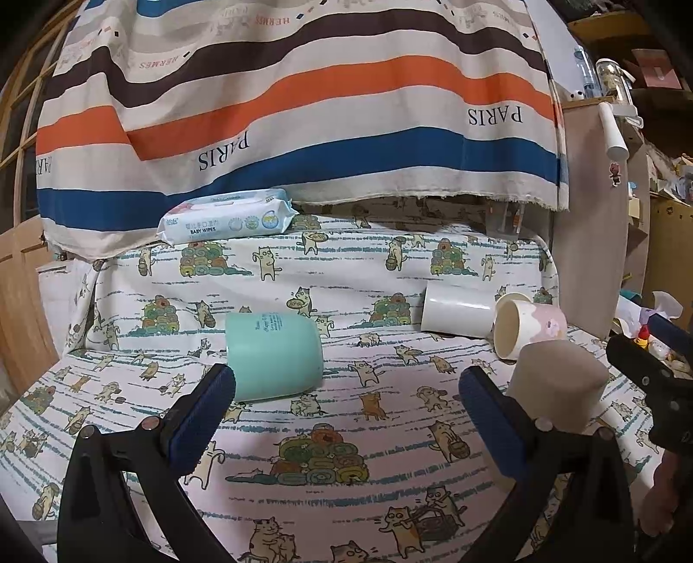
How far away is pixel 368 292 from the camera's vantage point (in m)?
0.42

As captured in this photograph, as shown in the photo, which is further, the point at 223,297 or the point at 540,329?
the point at 223,297

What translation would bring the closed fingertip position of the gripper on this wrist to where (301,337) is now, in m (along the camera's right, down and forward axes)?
(-0.039, 0.009, 0.108)

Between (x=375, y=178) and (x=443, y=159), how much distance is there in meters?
0.12

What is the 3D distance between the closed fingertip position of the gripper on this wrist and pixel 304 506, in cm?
11.8

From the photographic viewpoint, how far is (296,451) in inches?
7.36

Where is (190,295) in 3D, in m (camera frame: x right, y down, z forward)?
(-0.232, 0.009, 0.354)

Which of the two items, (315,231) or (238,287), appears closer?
(238,287)

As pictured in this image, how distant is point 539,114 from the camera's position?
0.32 m

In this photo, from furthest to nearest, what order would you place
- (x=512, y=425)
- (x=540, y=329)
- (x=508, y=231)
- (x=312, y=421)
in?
(x=508, y=231)
(x=540, y=329)
(x=312, y=421)
(x=512, y=425)

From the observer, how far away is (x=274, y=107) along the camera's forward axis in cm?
35.7

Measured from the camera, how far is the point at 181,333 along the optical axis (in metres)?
0.36

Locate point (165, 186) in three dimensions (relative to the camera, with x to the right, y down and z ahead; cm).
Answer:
(-31.7, -18.3, 36.6)

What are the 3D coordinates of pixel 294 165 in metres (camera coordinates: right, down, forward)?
(-0.084, -0.205, 0.403)

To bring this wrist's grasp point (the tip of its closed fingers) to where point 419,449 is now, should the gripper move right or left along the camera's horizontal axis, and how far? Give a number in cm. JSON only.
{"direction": "right", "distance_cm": 6.3}

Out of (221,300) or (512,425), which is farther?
(221,300)

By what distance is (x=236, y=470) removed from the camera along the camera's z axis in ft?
0.53

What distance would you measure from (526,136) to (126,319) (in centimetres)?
75.9

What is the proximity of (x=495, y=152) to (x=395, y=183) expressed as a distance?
217 millimetres

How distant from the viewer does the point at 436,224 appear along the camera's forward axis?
504 millimetres

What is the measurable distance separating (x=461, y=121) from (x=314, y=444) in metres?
0.51

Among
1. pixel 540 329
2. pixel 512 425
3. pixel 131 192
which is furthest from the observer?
pixel 131 192

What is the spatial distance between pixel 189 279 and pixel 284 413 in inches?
9.64

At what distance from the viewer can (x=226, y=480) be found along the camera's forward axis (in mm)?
148

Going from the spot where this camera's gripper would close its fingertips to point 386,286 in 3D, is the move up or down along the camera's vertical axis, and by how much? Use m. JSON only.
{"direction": "up", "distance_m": 0.039}

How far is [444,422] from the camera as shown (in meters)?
0.22

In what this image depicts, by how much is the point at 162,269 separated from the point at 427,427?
0.40m
